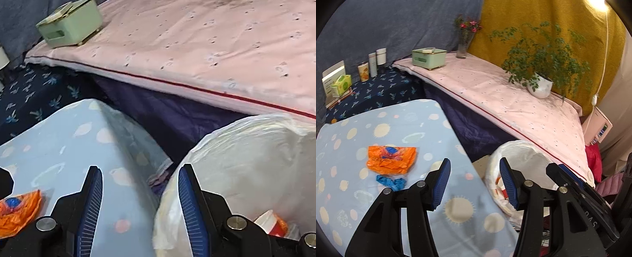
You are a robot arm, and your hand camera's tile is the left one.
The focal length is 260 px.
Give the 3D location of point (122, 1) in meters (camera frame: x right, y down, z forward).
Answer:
(-0.147, -0.551, 1.042)

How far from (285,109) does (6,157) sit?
0.542 meters

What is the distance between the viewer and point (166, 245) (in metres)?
0.252

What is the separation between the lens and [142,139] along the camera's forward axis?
68.5 centimetres

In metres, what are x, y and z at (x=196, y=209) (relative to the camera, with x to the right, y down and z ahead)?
(0.014, 0.030, 0.093)

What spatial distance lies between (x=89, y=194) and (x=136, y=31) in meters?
0.654

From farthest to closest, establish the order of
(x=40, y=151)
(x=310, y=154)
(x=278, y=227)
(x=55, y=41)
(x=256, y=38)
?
(x=55, y=41) → (x=40, y=151) → (x=256, y=38) → (x=278, y=227) → (x=310, y=154)

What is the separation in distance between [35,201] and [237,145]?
0.298 meters

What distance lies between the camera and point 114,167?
0.387 metres

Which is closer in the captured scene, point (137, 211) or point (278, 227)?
point (137, 211)

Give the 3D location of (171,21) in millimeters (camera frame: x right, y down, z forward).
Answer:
(37, -273, 639)

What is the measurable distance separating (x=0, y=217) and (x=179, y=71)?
387 millimetres

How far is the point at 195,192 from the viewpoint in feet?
0.333

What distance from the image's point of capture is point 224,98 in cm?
37.8

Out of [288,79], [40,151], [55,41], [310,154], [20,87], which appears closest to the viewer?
[310,154]

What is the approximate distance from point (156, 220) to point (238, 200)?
7.03 inches

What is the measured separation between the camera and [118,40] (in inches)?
26.10

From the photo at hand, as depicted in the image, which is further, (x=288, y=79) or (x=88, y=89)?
(x=88, y=89)

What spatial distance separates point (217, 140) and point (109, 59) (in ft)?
1.175

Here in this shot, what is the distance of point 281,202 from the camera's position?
0.387 m

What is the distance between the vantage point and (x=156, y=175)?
0.725 metres

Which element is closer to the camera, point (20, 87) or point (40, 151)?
point (40, 151)

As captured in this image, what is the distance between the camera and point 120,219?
0.310m
